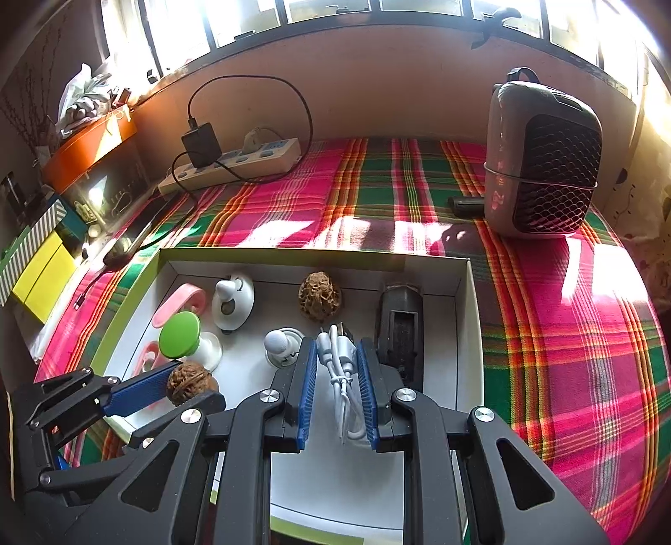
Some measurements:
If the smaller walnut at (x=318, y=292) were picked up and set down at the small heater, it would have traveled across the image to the right.
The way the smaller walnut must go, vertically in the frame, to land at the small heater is up.
